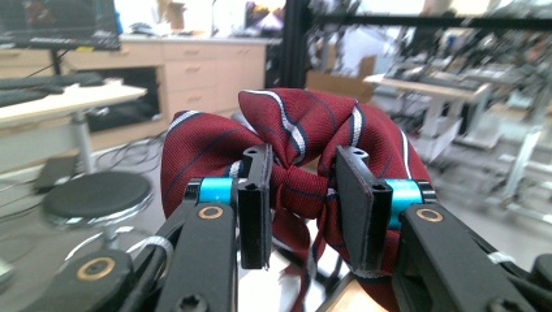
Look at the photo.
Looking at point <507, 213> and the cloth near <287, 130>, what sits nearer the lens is the cloth near <287, 130>.
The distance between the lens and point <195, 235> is 2.4 inches.
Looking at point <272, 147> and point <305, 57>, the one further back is point <305, 57>.
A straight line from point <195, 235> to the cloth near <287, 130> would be 2.7 inches long.
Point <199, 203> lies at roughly 3.2 inches from the camera.
